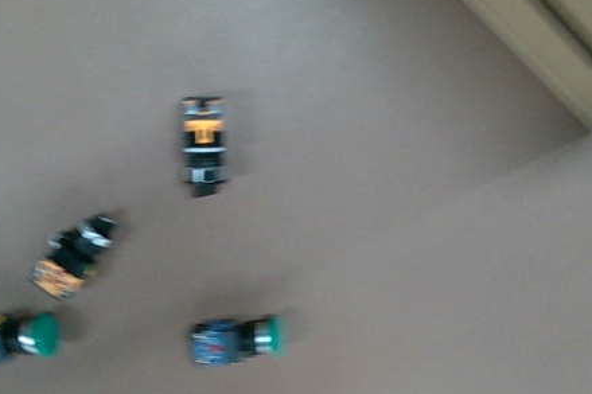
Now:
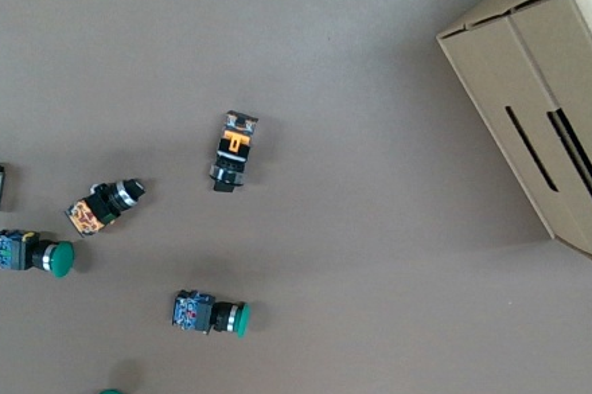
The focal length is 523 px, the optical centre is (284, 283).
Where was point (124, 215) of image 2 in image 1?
[101, 260]
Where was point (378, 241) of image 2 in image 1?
[401, 195]
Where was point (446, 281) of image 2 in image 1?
[489, 216]
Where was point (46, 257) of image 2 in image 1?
[23, 337]
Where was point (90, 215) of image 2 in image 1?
[61, 273]
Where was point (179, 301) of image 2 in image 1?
[195, 338]
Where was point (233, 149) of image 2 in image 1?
[202, 141]
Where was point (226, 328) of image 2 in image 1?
[258, 350]
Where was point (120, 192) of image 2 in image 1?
[85, 235]
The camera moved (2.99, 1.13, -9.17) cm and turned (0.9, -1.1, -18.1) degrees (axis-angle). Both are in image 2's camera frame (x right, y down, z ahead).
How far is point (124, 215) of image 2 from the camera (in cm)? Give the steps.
Same point in image 1: (101, 260)
Lens distortion: small
With the camera's turn undone = (101, 260) rotated by (-0.9, 1.1, 18.1) degrees = (127, 214)
Shift in x = 127 − 124 = 3 px, too small to triangulate
Depth ≈ 54.5 cm
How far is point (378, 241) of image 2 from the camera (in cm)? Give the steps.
Same point in image 1: (401, 195)
Lens distortion: small
With the camera's turn undone = (401, 195) rotated by (-0.9, 1.1, 18.1) degrees = (432, 245)
Shift in x = 432 − 378 = 54 px
Pixels from centre = 432 − 284 = 148 px
Depth = (focal length × move right − pixels from centre × move ahead) / shift = (523 × 2.99 − 148 × (-9.17)) / 54 = (1563.77 − (-1357.16)) / 54 = 2920.93 / 54 = 54.1 cm
